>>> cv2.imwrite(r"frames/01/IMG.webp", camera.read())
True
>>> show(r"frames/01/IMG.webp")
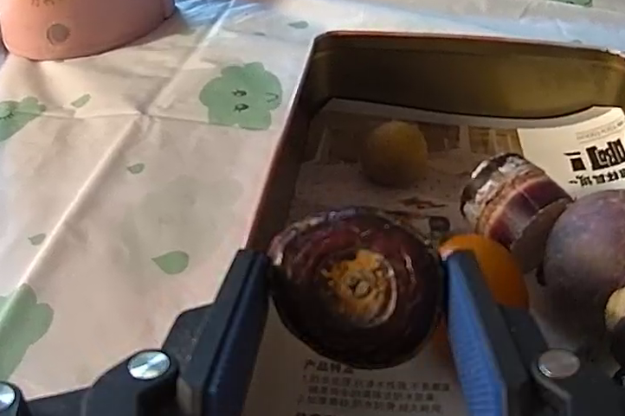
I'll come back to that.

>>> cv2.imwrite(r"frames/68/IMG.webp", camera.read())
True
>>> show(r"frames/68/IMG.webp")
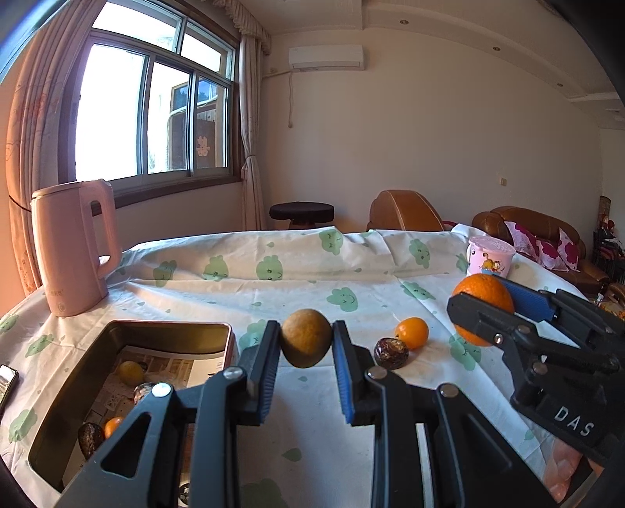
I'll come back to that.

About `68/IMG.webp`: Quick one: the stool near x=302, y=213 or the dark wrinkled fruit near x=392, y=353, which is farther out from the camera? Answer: The stool.
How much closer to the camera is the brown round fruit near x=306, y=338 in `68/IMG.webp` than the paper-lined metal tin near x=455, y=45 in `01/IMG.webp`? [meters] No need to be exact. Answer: 0.13 m.
